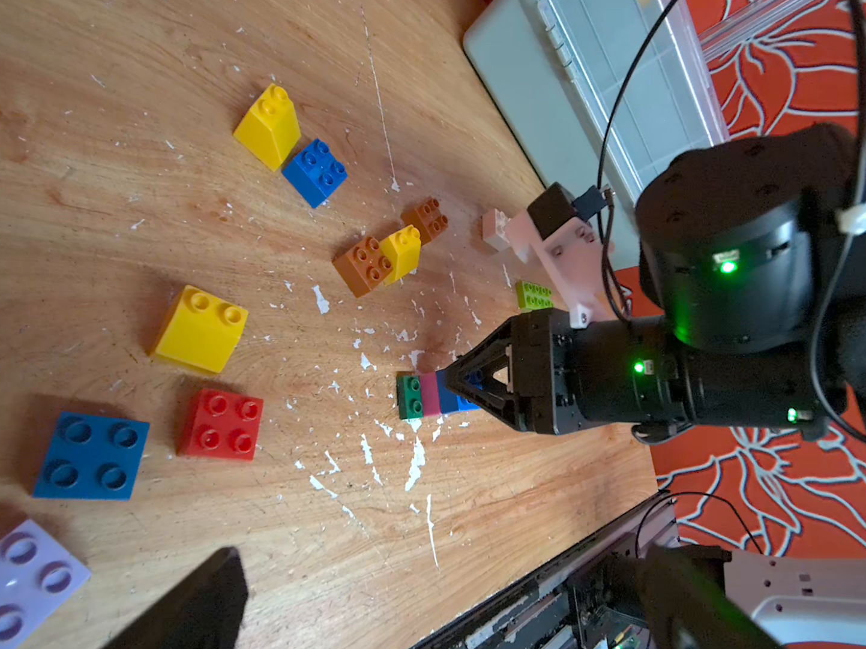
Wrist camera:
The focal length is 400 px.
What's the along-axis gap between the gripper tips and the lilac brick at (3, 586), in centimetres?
About 2.8 centimetres.
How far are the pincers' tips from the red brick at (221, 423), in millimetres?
About 157 millimetres.
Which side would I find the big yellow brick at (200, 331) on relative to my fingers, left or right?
Left.
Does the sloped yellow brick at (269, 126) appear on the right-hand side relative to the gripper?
No.
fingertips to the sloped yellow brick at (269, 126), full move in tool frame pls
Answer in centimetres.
Left 10.6 centimetres, up 8.5 centimetres, forward 21.8 centimetres.
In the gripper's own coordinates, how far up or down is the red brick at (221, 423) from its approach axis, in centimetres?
Down 4.1 centimetres.
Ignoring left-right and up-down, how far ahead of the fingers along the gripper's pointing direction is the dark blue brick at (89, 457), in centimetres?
About 6.6 centimetres.
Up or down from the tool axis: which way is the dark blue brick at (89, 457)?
Down.
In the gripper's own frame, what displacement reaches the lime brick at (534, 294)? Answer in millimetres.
Right 116 millimetres, down 89 millimetres, forward 395 millimetres.
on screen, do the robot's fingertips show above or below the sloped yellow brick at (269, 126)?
Below.
